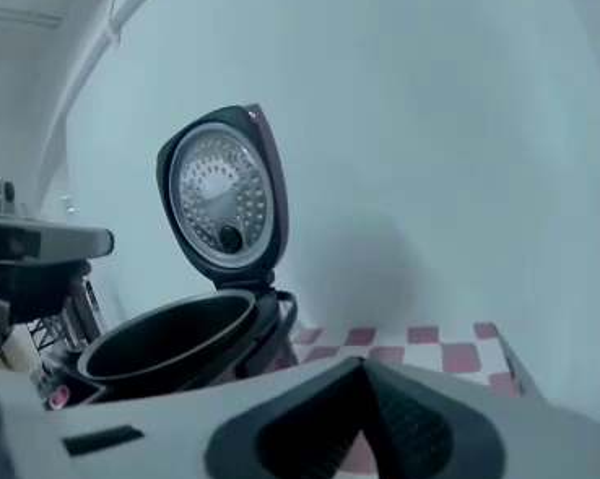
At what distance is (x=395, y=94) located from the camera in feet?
1.300

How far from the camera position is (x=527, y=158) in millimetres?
289

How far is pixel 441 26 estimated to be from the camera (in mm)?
319

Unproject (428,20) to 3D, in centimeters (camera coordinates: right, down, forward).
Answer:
(21.3, -42.6, 32.8)

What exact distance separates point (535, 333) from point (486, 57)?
55.2 cm

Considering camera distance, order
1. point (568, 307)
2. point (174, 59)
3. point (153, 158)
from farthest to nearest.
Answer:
1. point (153, 158)
2. point (174, 59)
3. point (568, 307)

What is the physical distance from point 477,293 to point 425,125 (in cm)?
34.0

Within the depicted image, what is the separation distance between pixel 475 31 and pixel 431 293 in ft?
1.717

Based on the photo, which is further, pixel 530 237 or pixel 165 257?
pixel 165 257

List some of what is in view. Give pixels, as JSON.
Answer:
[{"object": "inner pot", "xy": [168, 335]}]

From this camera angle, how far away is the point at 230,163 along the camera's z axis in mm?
372

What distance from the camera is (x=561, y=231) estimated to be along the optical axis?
27.0cm

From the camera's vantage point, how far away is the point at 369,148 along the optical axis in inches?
17.51

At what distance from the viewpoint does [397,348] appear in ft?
1.395

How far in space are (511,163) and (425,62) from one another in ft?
0.811

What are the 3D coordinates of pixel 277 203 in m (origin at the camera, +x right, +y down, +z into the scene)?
(-0.032, -0.049, 0.342)

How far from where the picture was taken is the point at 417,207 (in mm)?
419

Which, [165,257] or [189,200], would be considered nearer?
[189,200]
